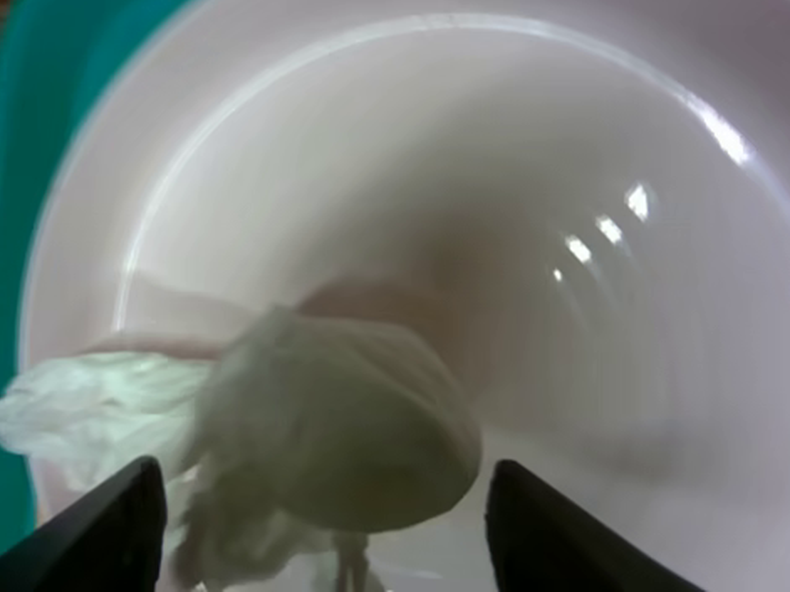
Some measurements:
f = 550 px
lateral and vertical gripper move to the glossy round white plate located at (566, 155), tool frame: 2.0 inches to the right; 1.9 inches up
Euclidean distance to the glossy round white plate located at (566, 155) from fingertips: 3.2 inches
